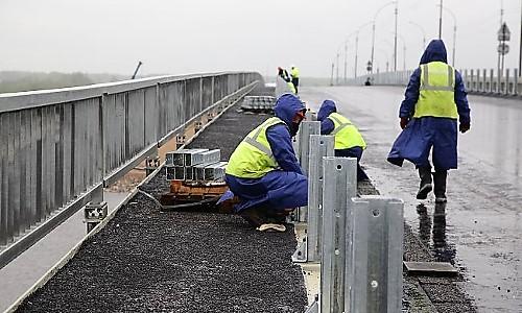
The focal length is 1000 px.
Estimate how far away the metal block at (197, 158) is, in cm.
1052.3
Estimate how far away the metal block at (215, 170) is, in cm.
1060.2
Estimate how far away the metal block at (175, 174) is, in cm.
1053.9
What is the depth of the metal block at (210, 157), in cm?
1118.8
